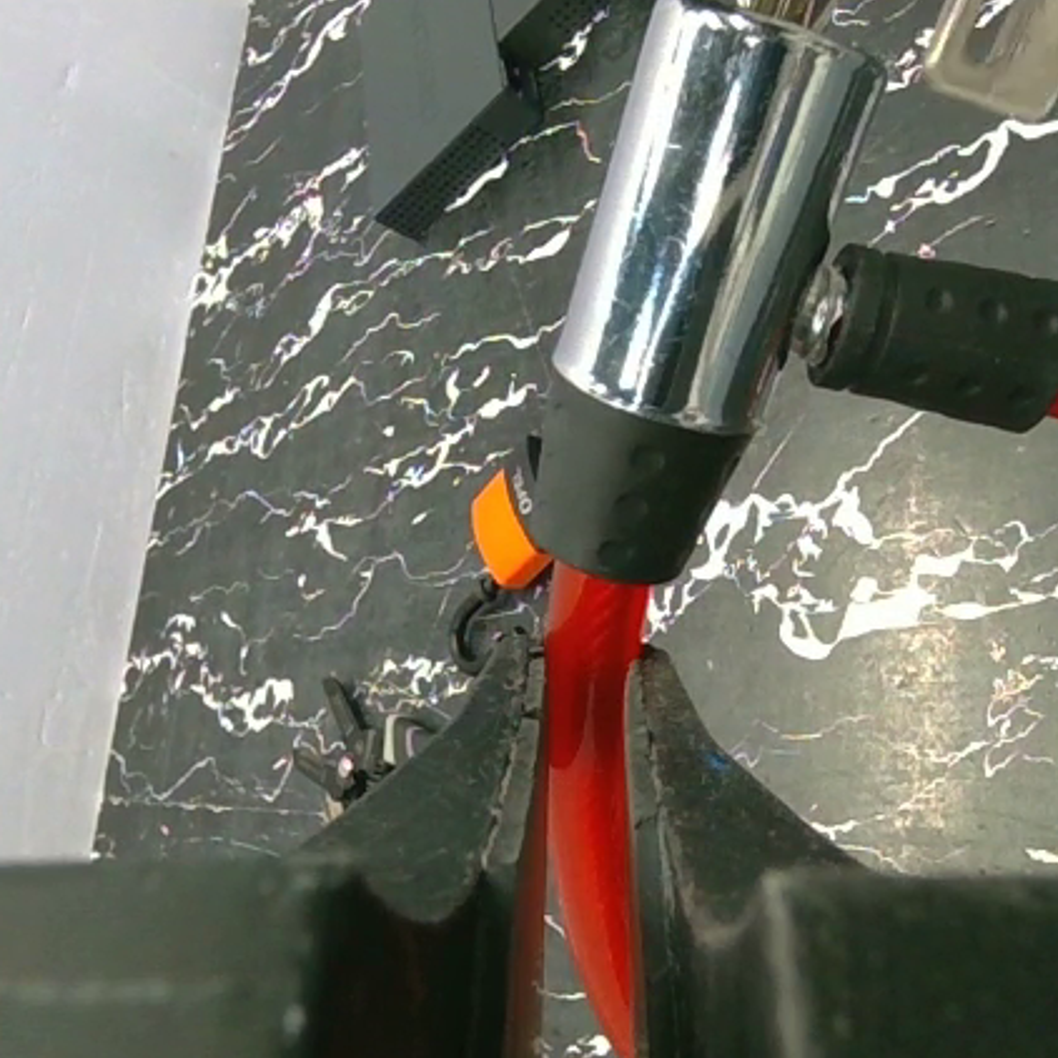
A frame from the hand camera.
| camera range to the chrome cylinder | 9.8 cm |
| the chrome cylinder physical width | 2.3 cm |
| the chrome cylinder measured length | 3.8 cm |
